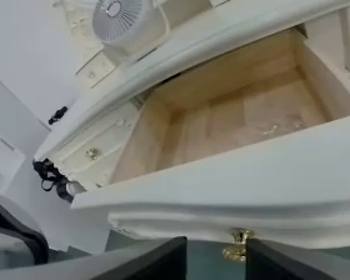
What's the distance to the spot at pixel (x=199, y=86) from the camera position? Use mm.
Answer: 383 mm
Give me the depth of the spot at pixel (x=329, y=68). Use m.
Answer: 0.147 m
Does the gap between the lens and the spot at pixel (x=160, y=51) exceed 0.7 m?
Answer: no
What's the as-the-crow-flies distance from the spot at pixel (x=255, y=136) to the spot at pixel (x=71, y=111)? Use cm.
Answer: 63.2 cm
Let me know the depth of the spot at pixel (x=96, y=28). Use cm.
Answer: 40.3 cm
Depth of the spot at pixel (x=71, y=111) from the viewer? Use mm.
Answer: 655 mm
